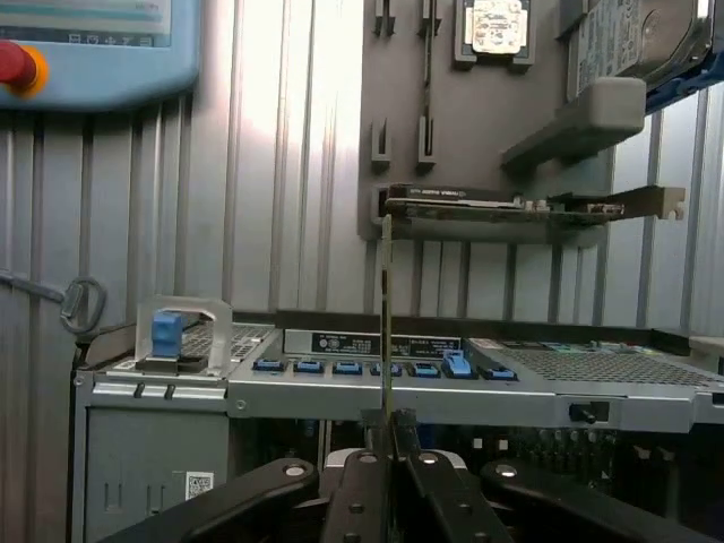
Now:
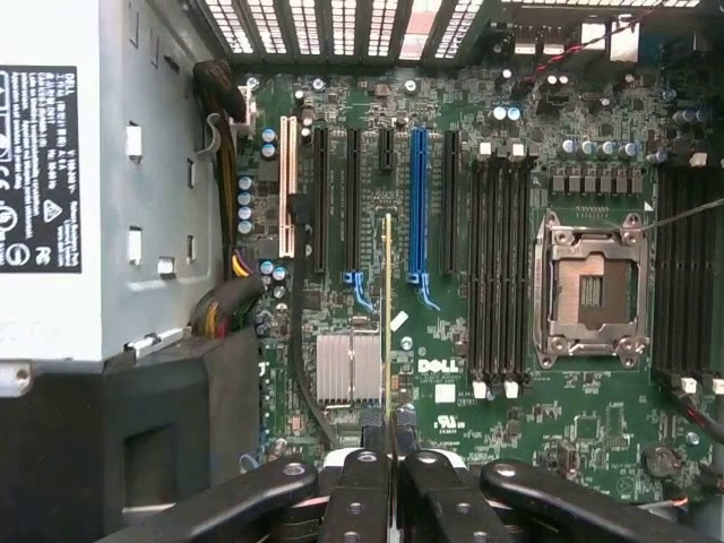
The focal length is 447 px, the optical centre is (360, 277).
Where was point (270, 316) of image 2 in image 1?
out of view
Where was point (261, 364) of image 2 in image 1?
out of view
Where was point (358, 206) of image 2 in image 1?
hidden
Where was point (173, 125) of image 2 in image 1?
hidden
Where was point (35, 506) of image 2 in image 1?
out of view
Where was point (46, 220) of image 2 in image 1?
out of view
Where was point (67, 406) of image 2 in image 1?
out of view
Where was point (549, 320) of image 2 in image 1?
out of view
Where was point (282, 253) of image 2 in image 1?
hidden
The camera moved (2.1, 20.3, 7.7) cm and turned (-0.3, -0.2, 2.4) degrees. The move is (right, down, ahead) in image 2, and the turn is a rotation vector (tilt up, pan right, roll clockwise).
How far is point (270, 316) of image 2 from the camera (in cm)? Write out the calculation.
Match in image 1: out of view, so can't triangulate
Estimated depth ~ 28.9 cm
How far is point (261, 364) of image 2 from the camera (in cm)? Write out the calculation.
Match in image 1: out of view, so can't triangulate
Estimated depth ~ 29.0 cm
